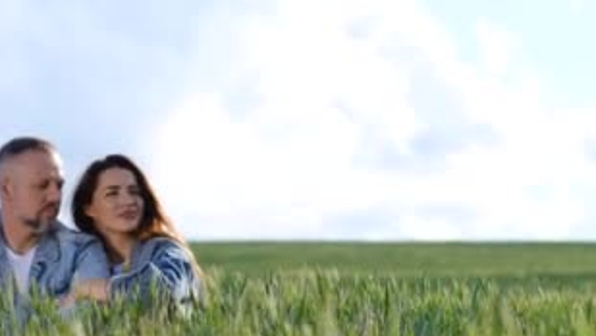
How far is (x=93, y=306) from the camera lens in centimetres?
645

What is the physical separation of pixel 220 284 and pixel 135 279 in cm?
96

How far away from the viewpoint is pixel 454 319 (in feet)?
22.8

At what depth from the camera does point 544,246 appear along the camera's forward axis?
3369cm

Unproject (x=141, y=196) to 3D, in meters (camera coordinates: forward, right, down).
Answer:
(8.54, -0.90, 0.16)

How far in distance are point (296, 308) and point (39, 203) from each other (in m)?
2.67

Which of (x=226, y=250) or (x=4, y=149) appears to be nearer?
(x=4, y=149)

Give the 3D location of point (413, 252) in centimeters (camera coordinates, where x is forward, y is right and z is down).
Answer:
(3098, 239, 174)

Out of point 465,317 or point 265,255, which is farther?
point 265,255

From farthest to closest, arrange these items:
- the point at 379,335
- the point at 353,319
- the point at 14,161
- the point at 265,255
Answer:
1. the point at 265,255
2. the point at 14,161
3. the point at 353,319
4. the point at 379,335

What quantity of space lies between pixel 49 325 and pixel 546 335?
6.23 ft

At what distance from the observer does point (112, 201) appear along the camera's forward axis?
27.5 ft

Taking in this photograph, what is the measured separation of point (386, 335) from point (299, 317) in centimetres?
92

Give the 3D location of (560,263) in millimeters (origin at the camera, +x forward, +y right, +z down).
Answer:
(26792, 4670, 1698)

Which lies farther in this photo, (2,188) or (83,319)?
(2,188)

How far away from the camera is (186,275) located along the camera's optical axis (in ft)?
26.2

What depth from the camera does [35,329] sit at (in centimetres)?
576

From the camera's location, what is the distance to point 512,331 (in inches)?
146

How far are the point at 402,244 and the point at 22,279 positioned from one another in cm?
2627

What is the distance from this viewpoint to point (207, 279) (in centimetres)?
831

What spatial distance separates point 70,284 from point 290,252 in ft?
71.7

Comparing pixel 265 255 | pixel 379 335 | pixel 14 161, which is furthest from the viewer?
pixel 265 255

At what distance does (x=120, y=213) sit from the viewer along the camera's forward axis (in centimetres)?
838
